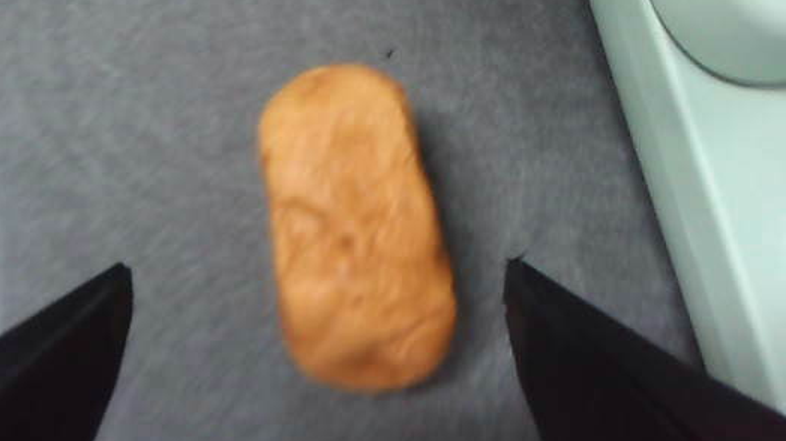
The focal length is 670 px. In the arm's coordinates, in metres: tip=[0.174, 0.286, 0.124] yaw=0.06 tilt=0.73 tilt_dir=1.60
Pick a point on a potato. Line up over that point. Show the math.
Potato: at (354, 222)
Where the gripper would land: (311, 313)
Offset right in the image: about 0.011 m
Offset up in the image: about 0.023 m
Image right, in the arm's axes = (cos(yaw), sin(yaw)) = (cos(0.06), sin(0.06)) = (0.998, 0.060)
Image up, in the arm's axes = (-sin(yaw), cos(yaw)) = (-0.060, 0.998)
Move = offset right * image right + offset up * image up = 0.011 * (0.998, 0.060) + 0.023 * (-0.060, 0.998) = (0.010, 0.024) m
Target = tip + move = (0.174, 0.286) + (0.010, 0.024) = (0.184, 0.310) m
Distance to move = sqrt(0.010^2 + 0.024^2) = 0.026 m
Already lined up (within 0.02 m)? 0.026 >= 0.02, so no
